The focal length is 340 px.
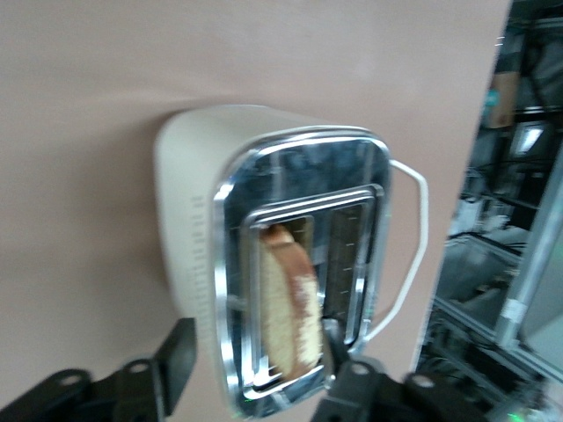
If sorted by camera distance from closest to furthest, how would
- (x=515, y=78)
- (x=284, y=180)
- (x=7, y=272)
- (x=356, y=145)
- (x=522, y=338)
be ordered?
(x=284, y=180) → (x=356, y=145) → (x=7, y=272) → (x=522, y=338) → (x=515, y=78)

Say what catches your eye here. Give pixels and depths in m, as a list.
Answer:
- cream-white toaster (186, 202): 0.254 m
- brown bread (288, 303): 0.215 m

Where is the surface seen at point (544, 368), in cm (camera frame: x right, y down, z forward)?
(92.0, 55.3, 119.3)

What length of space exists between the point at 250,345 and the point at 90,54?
0.28 m

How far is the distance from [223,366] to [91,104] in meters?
0.25

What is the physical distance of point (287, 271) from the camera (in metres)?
0.21

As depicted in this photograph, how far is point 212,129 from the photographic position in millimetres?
254

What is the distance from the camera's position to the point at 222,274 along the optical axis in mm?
219

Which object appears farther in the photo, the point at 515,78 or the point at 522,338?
the point at 515,78

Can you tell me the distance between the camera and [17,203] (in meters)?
0.30

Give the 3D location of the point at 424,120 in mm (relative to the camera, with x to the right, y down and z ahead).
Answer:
(221, -145, 532)

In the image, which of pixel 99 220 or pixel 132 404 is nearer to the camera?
pixel 132 404

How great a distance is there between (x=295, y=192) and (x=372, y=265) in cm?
11.6

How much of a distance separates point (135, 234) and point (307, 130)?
0.769 ft

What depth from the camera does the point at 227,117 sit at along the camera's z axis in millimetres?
283

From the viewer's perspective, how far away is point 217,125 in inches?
10.20

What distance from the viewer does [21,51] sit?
26.4 centimetres

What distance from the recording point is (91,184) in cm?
32.1
